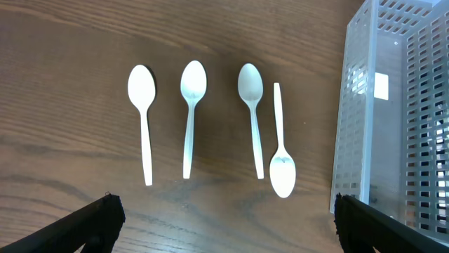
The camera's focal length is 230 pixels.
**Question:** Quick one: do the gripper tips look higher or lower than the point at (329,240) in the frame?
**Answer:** higher

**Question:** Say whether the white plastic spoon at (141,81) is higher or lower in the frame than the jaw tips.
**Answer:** higher

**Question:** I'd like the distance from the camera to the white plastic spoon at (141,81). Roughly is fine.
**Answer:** 325 mm

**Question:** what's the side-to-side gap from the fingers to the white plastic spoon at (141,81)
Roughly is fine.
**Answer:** 121 mm to the left

